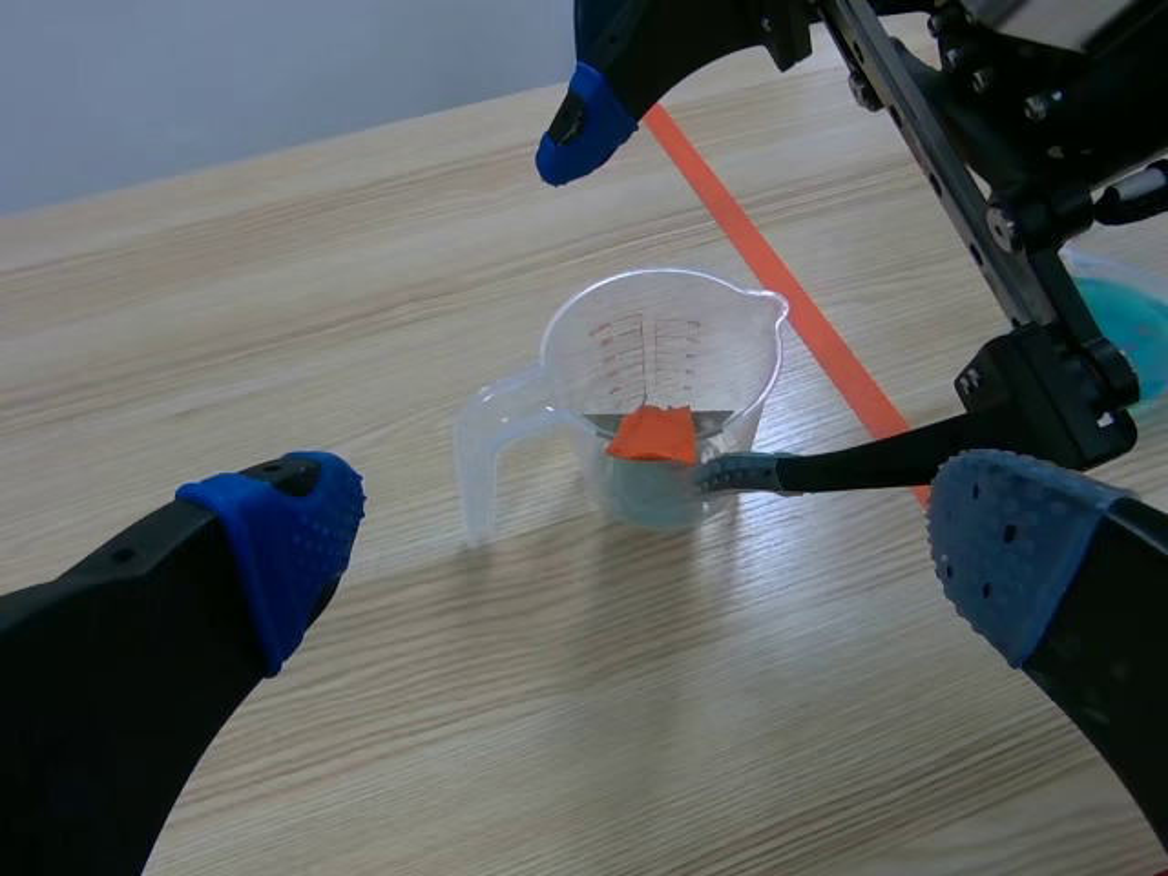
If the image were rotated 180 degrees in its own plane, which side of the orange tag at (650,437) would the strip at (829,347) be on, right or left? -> Left
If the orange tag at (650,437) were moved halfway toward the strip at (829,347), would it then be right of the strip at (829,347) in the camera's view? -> No
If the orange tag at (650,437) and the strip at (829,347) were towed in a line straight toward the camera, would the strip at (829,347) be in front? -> No
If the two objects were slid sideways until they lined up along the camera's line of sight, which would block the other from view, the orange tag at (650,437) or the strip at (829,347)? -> The orange tag
